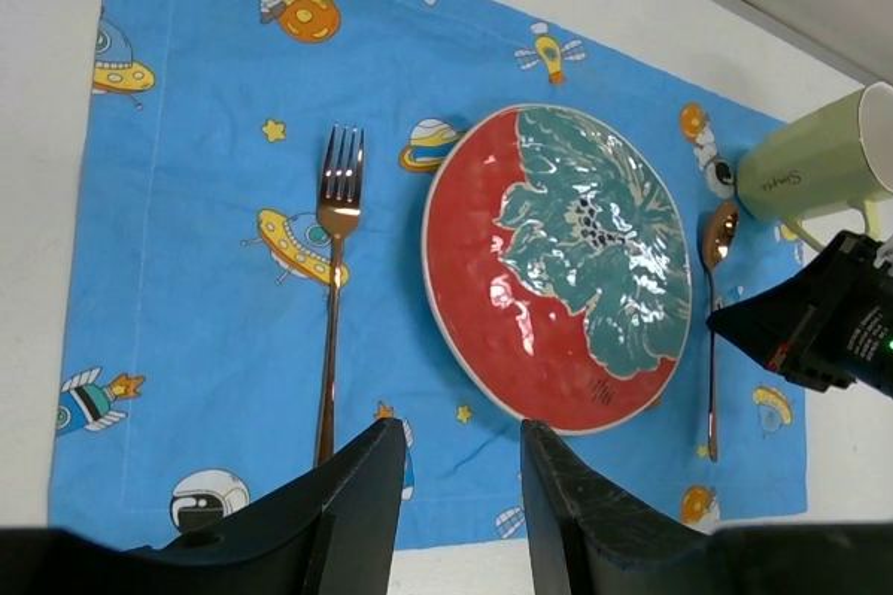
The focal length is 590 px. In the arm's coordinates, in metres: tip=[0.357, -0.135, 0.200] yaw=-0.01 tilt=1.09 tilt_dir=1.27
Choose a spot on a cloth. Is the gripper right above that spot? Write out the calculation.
Cloth: at (187, 416)
Going straight down, the gripper lands at: (305, 437)
Gap right in the picture ≈ -0.057 m
Gap up in the picture ≈ 0.010 m
Picture right, in the arm's axes = (cos(yaw), sin(yaw)) = (cos(-0.01), sin(-0.01)) = (1.000, -0.010)
Picture up, in the arm's axes = (-sin(yaw), cos(yaw)) = (0.010, 1.000)
Move = gap right × picture right + gap up × picture up = -0.057 × (1.000, -0.010) + 0.010 × (0.010, 1.000) = (-0.057, 0.011) m
Goal = tip + move = (0.357, -0.135) + (-0.057, 0.011) = (0.300, -0.124) m
Distance to move = √((-0.057)² + 0.011²) = 0.058 m
Lined up (within 0.02 m)? 0.058 ≥ 0.02, so no
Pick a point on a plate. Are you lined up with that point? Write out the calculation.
Plate: at (558, 279)
Going straight down, the gripper lands at: (305, 437)
Gap right in the picture ≈ 0.161 m
Gap up in the picture ≈ 0.104 m
Picture right, in the arm's axes = (cos(yaw), sin(yaw)) = (cos(-0.01), sin(-0.01)) = (1.000, -0.010)
Picture up, in the arm's axes = (-sin(yaw), cos(yaw)) = (0.010, 1.000)
Move = gap right × picture right + gap up × picture up = 0.161 × (1.000, -0.010) + 0.104 × (0.010, 1.000) = (0.162, 0.102) m
Goal = tip + move = (0.357, -0.135) + (0.162, 0.102) = (0.519, -0.033) m
Distance to move = √(0.162² + 0.102²) = 0.191 m
Lined up (within 0.02 m)? 0.191 ≥ 0.02, so no
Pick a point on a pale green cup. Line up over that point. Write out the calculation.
Pale green cup: at (840, 157)
Going straight down, the gripper lands at: (305, 437)
Gap right in the picture ≈ 0.348 m
Gap up in the picture ≈ 0.196 m
Picture right, in the arm's axes = (cos(yaw), sin(yaw)) = (cos(-0.01), sin(-0.01)) = (1.000, -0.010)
Picture up, in the arm's axes = (-sin(yaw), cos(yaw)) = (0.010, 1.000)
Move = gap right × picture right + gap up × picture up = 0.348 × (1.000, -0.010) + 0.196 × (0.010, 1.000) = (0.350, 0.193) m
Goal = tip + move = (0.357, -0.135) + (0.350, 0.193) = (0.707, 0.058) m
Distance to move = √(0.350² + 0.193²) = 0.400 m
Lined up to begin with (within 0.02 m)? 0.400 ≥ 0.02, so no
